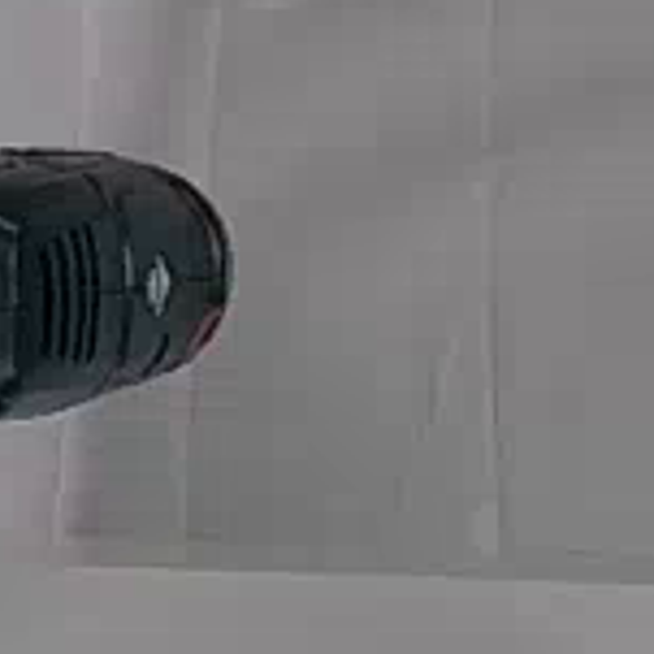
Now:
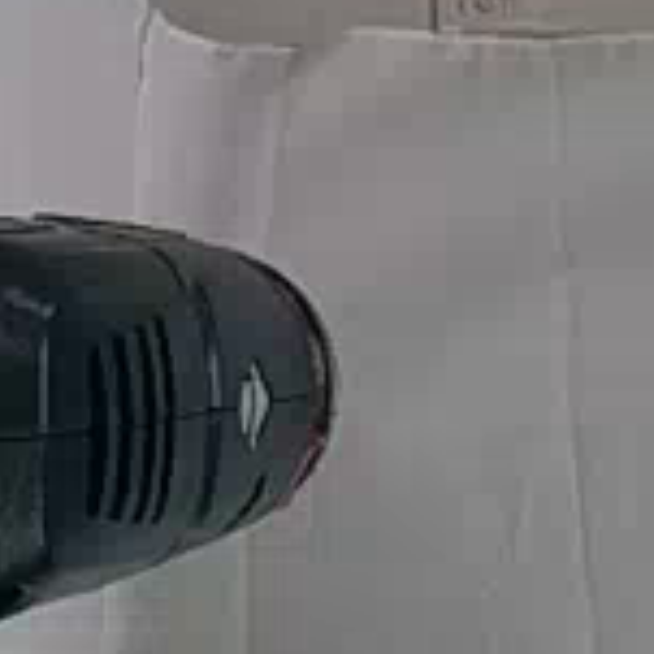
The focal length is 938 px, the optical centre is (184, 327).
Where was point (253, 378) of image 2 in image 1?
[158, 266]
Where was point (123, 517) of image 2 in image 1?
[66, 358]
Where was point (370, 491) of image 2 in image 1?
[302, 361]
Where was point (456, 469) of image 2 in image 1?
[381, 341]
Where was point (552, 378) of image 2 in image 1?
[472, 258]
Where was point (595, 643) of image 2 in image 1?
[497, 494]
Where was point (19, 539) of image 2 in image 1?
out of view
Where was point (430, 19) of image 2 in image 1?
out of view
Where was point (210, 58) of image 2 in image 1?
out of view
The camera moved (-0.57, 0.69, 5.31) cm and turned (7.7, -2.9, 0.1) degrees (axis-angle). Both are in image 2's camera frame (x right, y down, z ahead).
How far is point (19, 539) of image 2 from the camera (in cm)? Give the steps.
Same point in image 1: out of view, so can't triangulate
Estimated depth ~ 8.6 cm
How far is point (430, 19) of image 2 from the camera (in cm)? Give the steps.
Same point in image 1: out of view, so can't triangulate
Estimated depth ~ 115.6 cm
